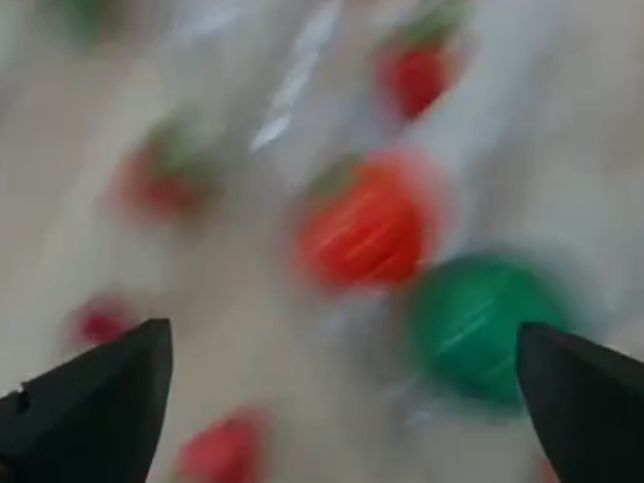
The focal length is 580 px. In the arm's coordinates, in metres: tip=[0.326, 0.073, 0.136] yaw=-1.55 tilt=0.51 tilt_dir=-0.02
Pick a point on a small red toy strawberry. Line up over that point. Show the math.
Small red toy strawberry: at (222, 462)
Going straight down, the gripper lands at: (314, 339)
Gap right in the picture ≈ -0.035 m
Gap up in the picture ≈ -0.044 m
Picture right, in the arm's axes = (cos(yaw), sin(yaw)) = (cos(-1.55), sin(-1.55)) = (0.021, -1.000)
Picture up, in the arm's axes = (-sin(yaw), cos(yaw)) = (1.000, 0.021)
Move = gap right × picture right + gap up × picture up = -0.035 × (0.021, -1.000) + (-0.044) × (1.000, 0.021) = (-0.045, 0.034) m
Target = tip + move = (0.326, 0.073) + (-0.045, 0.034) = (0.281, 0.107) m
Length of the move = √((-0.045)² + 0.034²) = 0.056 m
Lined up before the move (within 0.02 m)? 0.056 ≥ 0.02, so no
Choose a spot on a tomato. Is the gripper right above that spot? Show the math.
Tomato: at (367, 222)
Going straight down, the gripper lands at: (314, 339)
Gap right in the picture ≈ 0.015 m
Gap up in the picture ≈ 0.039 m
Picture right, in the arm's axes = (cos(yaw), sin(yaw)) = (cos(-1.55), sin(-1.55)) = (0.021, -1.000)
Picture up, in the arm's axes = (-sin(yaw), cos(yaw)) = (1.000, 0.021)
Move = gap right × picture right + gap up × picture up = 0.015 × (0.021, -1.000) + 0.039 × (1.000, 0.021) = (0.039, -0.014) m
Target = tip + move = (0.326, 0.073) + (0.039, -0.014) = (0.365, 0.059) m
Length of the move = √(0.039² + (-0.014)²) = 0.041 m
Lined up (within 0.02 m)? 0.041 ≥ 0.02, so no
